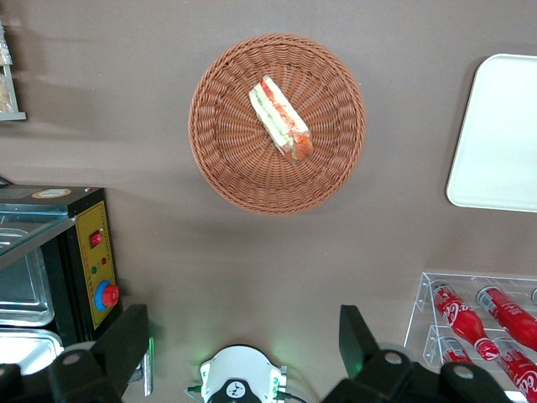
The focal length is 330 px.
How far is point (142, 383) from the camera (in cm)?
78.9
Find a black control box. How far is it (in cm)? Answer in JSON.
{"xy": [88, 260], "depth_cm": 57.9}
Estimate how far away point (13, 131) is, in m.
0.608
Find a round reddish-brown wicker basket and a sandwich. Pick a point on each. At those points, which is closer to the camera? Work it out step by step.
Round reddish-brown wicker basket: at (226, 168), depth: about 59.4 cm
Sandwich: at (281, 117), depth: about 48.2 cm
Comparison: 48.2 < 59.4
Closer to the camera: sandwich
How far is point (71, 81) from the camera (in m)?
0.576
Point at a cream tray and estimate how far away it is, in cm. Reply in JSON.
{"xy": [504, 134], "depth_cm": 57.7}
